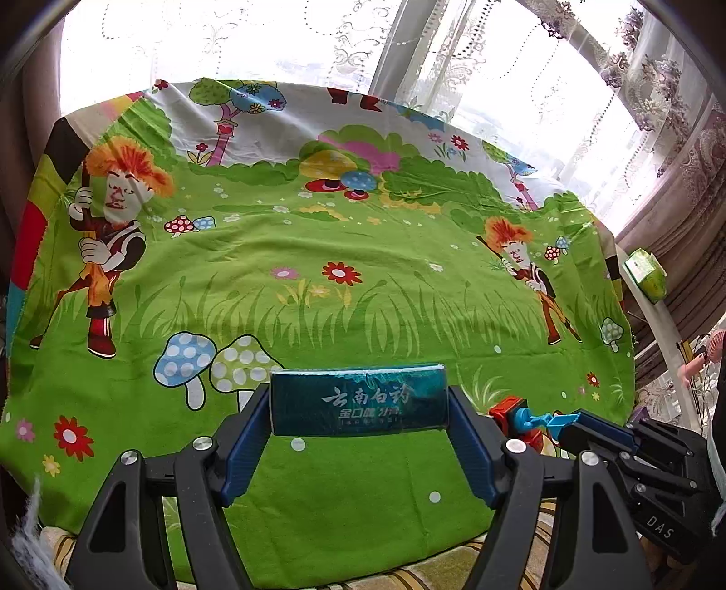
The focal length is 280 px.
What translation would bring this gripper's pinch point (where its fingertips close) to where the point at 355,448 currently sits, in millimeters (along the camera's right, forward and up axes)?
(-1, 56, -63)

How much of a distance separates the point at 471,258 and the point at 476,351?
0.168 m

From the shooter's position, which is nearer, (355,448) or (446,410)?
(446,410)

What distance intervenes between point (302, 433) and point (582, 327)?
0.487m

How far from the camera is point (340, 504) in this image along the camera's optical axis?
159 millimetres

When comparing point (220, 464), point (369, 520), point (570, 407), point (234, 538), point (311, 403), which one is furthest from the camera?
point (570, 407)

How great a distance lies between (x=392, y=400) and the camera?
10.2cm

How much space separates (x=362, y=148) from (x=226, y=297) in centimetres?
34.4

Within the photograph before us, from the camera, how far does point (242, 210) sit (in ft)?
1.017

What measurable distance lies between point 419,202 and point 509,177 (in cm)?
28.2

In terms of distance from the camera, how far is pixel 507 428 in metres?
0.161

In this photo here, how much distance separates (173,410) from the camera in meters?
0.155

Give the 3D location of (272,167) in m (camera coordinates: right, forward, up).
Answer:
(-0.124, 0.354, 0.213)

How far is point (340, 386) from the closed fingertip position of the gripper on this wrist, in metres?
0.032

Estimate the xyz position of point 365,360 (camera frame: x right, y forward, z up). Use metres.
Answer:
(0.007, 0.235, -0.039)

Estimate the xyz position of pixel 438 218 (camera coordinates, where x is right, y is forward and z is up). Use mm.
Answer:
(128, 417, 153)

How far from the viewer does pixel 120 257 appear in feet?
0.675

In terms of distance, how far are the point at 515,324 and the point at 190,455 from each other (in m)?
0.360

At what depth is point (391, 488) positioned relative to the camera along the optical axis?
0.174m

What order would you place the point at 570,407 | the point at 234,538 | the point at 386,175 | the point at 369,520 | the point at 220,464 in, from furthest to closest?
the point at 386,175 > the point at 570,407 > the point at 369,520 > the point at 234,538 > the point at 220,464

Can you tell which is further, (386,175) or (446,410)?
(386,175)

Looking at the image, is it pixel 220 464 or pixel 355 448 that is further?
pixel 355 448

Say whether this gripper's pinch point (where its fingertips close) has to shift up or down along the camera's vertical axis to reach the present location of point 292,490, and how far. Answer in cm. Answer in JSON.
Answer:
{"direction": "down", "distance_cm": 8.3}

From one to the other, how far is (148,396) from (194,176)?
28.6 cm

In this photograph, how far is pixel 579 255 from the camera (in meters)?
0.405

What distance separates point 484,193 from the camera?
1.541ft

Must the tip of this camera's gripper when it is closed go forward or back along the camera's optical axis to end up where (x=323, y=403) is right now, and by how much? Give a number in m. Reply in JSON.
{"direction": "back", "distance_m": 0.032}
